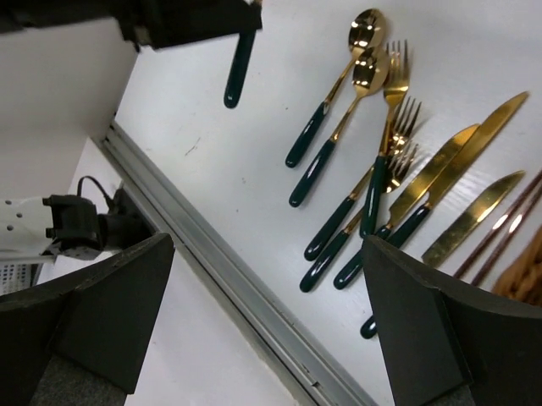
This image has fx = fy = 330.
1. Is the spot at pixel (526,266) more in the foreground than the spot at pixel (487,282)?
Yes.
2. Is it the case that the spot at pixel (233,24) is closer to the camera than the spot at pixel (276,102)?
Yes.
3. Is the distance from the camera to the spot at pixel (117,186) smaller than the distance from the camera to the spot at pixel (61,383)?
No.
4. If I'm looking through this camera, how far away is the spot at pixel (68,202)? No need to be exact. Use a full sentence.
Along the camera's viewing axis, the spot at pixel (68,202) is 46 cm out.
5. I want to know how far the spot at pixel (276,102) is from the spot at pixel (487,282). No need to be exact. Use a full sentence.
The straight-line distance between the spot at pixel (276,102) and the spot at pixel (487,282) is 29 cm.
